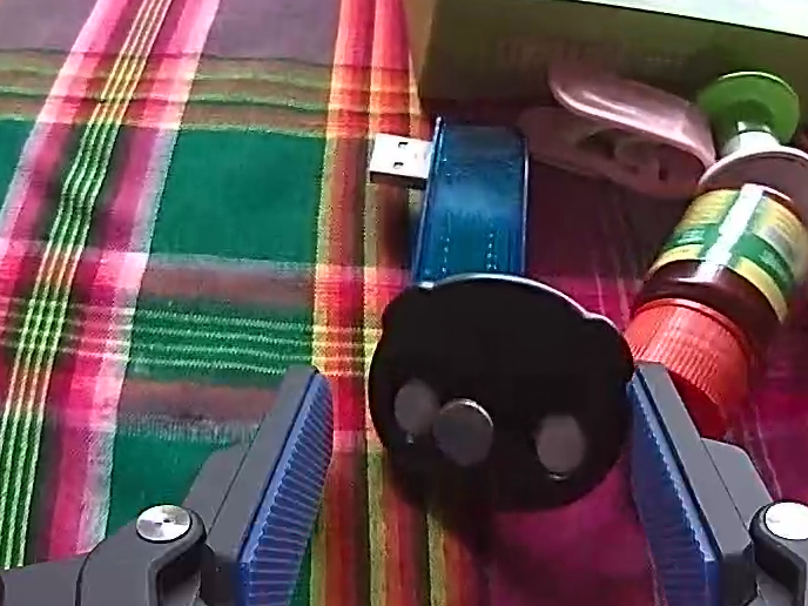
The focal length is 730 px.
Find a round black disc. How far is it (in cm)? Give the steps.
Position in the image: (497, 397)
Opposite edges: (367, 393), (627, 393)
Apparent size = 627 - 367 = 260 px
True size: about 4.4 cm
Depth = focal length * true size / apparent size = 730 * 4.4 / 260 = 12.4 cm
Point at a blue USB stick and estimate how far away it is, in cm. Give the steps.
Position in the image: (470, 209)
Opposite edges: (422, 202), (527, 205)
Apparent size = sqrt((527 - 422)^2 + (205 - 202)^2) = 105 px
True size: about 2.2 cm
Depth = focal length * true size / apparent size = 730 * 2.2 / 105 = 15.3 cm
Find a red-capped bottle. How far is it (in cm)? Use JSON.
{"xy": [722, 291], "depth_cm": 12.9}
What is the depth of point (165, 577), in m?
0.067
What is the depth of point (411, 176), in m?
0.157
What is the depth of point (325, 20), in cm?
20.2
